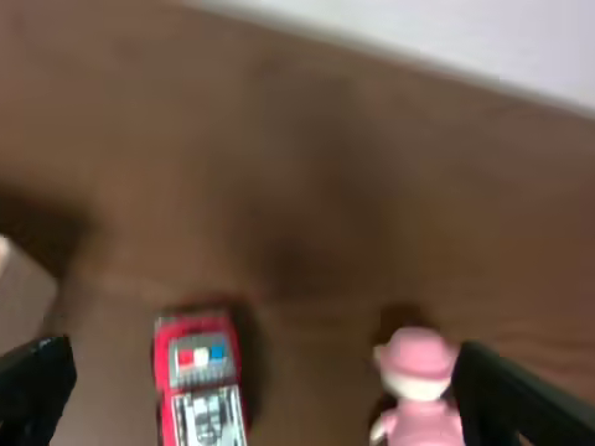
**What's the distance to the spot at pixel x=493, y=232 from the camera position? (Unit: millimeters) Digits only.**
430

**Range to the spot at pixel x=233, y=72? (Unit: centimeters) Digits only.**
41.8

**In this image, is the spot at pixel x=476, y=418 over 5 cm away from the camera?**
Yes.

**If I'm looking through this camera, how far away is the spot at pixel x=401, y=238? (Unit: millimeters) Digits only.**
396

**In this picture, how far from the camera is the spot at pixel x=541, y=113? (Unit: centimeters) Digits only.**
52.1

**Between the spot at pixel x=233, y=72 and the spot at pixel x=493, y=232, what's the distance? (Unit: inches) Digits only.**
12.4

